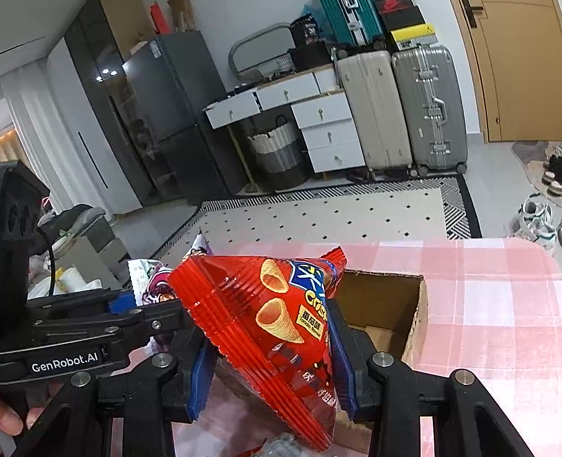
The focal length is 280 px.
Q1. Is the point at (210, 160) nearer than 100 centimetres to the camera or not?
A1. no

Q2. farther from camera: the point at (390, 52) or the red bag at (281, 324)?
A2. the point at (390, 52)

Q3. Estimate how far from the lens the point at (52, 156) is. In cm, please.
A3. 264.0 centimetres

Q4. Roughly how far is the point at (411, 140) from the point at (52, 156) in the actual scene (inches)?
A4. 153.0 inches

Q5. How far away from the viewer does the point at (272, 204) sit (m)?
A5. 1.959 metres

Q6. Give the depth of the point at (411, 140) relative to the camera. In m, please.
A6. 1.541 metres

